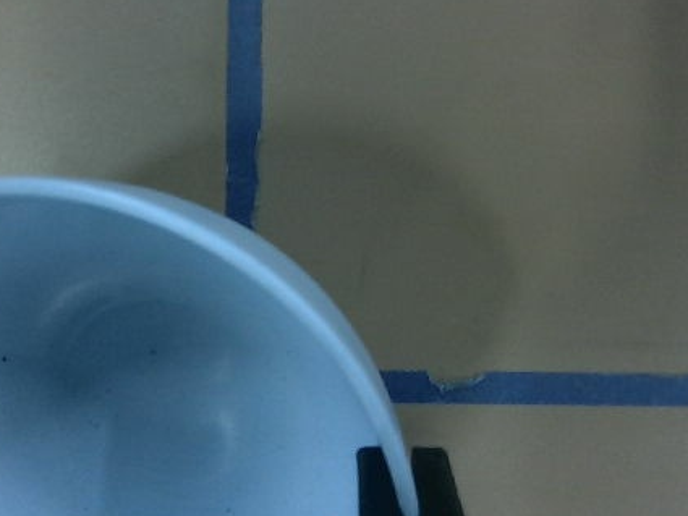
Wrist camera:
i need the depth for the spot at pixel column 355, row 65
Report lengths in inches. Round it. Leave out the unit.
8
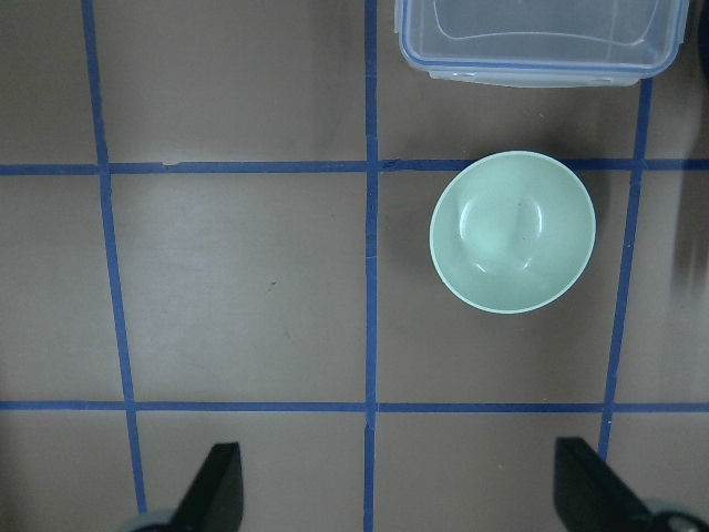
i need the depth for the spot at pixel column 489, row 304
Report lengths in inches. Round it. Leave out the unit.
17
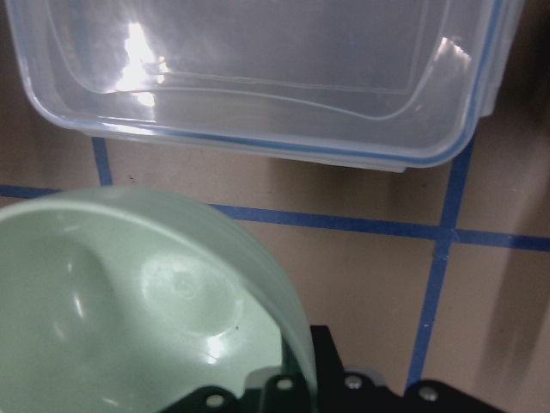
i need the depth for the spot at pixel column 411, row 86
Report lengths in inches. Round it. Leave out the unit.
9
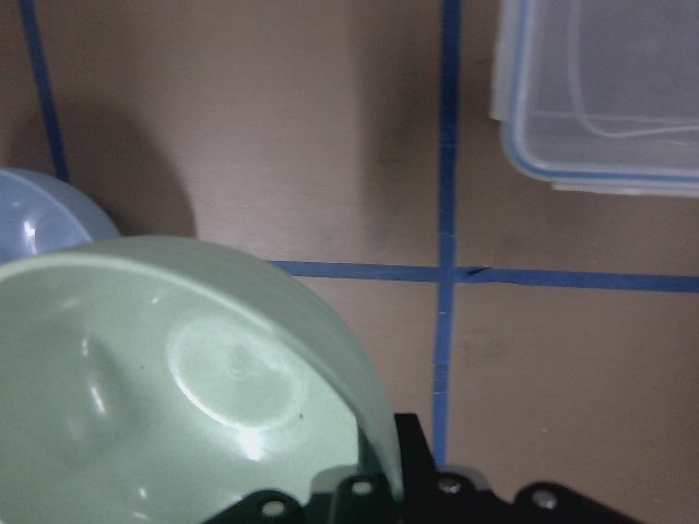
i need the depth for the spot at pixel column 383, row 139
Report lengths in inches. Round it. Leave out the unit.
11
